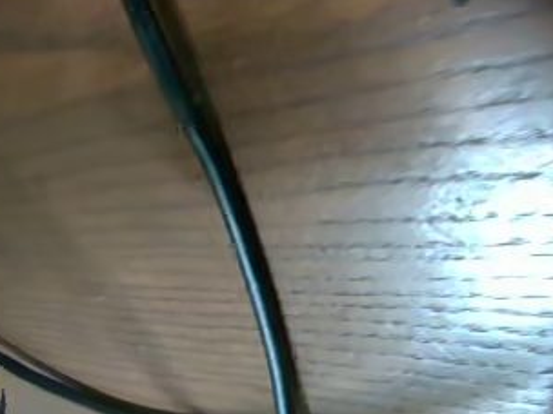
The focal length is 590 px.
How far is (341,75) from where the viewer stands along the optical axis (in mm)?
93

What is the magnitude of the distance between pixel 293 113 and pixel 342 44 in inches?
0.61

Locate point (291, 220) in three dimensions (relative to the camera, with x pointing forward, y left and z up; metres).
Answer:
(0.112, -0.003, -0.003)

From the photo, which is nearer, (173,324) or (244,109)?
(244,109)

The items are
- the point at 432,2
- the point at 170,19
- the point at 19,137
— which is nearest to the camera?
the point at 432,2

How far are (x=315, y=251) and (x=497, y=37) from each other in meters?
0.05

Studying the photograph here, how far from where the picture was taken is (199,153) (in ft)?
0.37

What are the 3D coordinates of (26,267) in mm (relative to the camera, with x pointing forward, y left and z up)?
(172, 72, -18)

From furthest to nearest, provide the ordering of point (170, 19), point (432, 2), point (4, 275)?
point (4, 275) > point (170, 19) > point (432, 2)

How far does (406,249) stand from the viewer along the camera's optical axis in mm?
102

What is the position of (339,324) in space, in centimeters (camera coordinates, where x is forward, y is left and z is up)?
(11.8, -1.3, -2.4)

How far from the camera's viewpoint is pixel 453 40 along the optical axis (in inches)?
3.21

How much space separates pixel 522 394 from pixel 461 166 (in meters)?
0.04

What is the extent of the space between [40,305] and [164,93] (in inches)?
3.91

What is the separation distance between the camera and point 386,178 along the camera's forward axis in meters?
0.10

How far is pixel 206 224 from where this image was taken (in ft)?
0.41

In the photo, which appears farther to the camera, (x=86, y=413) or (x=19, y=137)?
(x=86, y=413)

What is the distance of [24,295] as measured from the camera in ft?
0.59

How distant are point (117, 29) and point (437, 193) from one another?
0.218ft

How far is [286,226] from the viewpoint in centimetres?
11.3

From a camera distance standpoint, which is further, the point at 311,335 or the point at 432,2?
the point at 311,335

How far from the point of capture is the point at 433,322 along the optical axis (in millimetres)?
106
